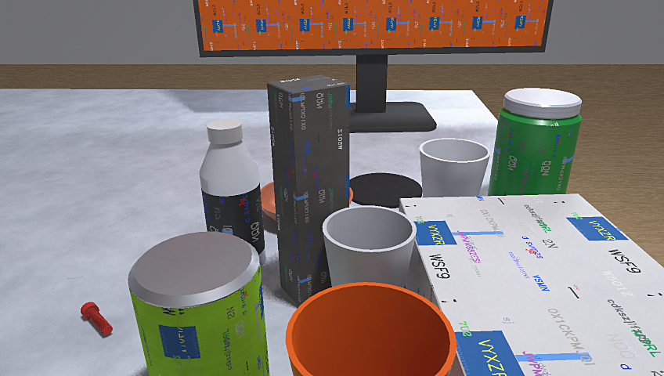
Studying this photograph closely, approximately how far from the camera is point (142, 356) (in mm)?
360

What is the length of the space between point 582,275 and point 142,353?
327mm

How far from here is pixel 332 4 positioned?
2.688 ft

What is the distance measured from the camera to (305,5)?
0.820m

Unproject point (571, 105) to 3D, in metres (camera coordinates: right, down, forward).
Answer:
(0.241, -0.083, 0.485)

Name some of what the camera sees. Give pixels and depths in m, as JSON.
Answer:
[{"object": "coaster", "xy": [384, 189], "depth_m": 0.613}, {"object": "monitor", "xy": [372, 40], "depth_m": 0.846}, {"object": "jar", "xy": [535, 142], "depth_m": 0.497}, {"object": "bolt", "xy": [95, 317], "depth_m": 0.387}]

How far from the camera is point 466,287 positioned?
1.078 ft

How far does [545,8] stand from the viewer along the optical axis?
2.718 ft

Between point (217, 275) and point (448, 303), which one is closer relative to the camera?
point (217, 275)

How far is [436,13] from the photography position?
32.64 inches

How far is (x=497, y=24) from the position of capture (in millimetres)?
838

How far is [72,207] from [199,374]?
16.02 inches

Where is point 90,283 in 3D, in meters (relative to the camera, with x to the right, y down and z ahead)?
(-0.223, 0.088, 0.444)

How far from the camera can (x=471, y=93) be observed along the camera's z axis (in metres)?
1.077

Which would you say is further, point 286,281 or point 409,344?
point 286,281

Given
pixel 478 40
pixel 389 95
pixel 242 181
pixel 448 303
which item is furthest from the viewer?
pixel 389 95

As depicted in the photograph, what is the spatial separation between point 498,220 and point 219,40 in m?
0.616

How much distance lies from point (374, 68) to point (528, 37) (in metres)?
0.275
